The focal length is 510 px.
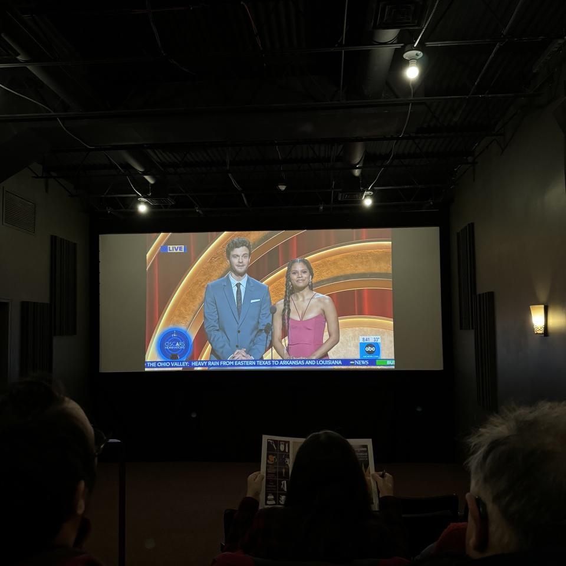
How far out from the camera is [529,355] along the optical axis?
5043 millimetres

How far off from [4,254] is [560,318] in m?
6.01

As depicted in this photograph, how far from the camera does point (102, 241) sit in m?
8.16

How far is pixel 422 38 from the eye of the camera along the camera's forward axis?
13.4 ft

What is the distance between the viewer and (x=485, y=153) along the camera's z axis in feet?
20.9

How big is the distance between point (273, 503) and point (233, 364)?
17.8 feet

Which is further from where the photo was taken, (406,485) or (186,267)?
(186,267)

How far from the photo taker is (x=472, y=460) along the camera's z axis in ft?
3.29

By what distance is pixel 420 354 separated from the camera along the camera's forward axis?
7.77 meters

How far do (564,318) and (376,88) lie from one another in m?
2.56

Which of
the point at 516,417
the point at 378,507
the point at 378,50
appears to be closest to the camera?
the point at 516,417

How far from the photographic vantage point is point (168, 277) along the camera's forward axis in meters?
7.96

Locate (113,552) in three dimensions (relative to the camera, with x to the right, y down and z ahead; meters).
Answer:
(-1.45, 2.30, 4.38)

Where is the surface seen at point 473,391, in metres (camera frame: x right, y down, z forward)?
(2.58, 1.47, 6.93)

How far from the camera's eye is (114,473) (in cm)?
721

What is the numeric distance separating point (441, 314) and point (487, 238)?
1.88 metres

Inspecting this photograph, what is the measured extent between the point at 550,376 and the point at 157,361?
5463mm

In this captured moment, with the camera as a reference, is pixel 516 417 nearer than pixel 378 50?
Yes

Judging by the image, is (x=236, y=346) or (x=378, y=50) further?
(x=236, y=346)

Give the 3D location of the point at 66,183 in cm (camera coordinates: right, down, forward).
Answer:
(-328, -151, 773)

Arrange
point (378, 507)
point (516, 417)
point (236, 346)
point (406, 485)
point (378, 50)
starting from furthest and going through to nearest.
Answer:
point (236, 346), point (406, 485), point (378, 50), point (378, 507), point (516, 417)

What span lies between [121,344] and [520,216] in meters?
5.92

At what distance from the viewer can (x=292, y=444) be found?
2.54 meters
